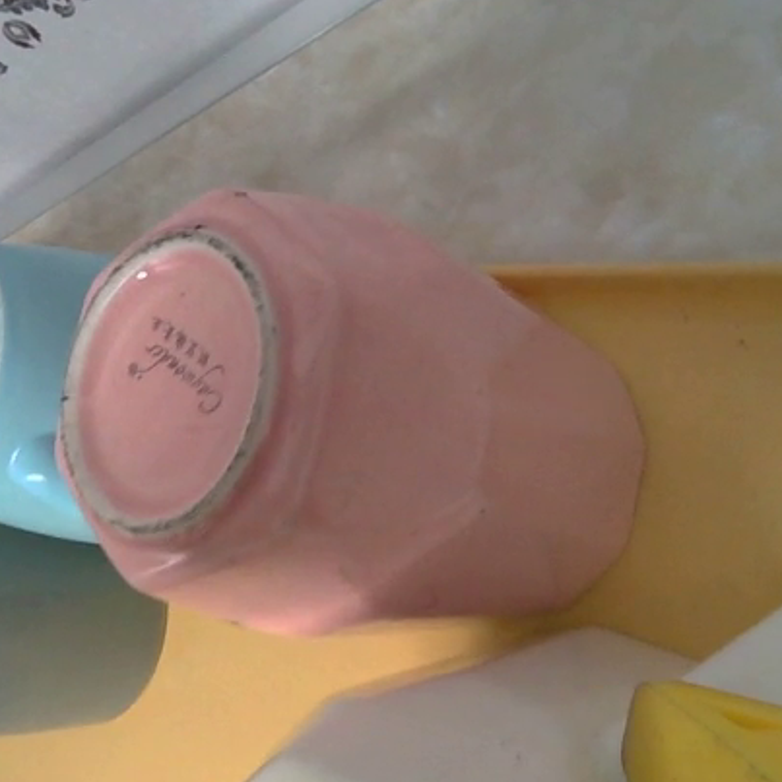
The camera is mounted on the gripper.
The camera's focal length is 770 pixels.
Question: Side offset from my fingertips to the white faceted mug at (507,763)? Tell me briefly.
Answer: About 2.5 cm to the right.

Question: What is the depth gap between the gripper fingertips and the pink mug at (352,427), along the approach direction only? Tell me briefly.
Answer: Roughly 2.4 cm ahead of the tips.

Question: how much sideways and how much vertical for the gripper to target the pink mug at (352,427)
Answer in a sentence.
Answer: Correction is 0.7 cm to the right and 2.9 cm up.

